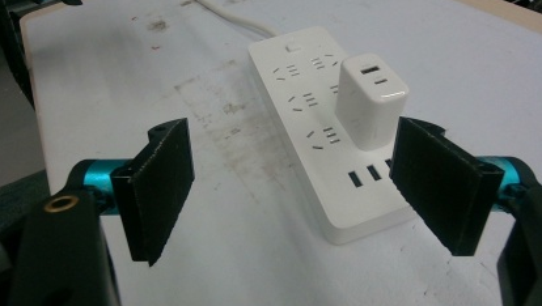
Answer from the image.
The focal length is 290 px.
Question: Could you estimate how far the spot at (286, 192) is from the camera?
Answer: 22.5 cm.

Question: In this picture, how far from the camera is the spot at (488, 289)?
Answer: 17.3 cm.

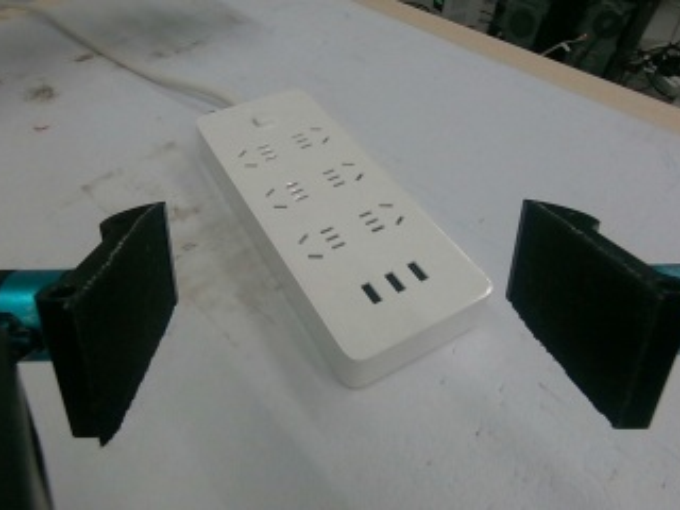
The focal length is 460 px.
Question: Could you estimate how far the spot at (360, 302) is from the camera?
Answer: 22.5 cm.

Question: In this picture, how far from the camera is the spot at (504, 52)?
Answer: 46.4 cm.

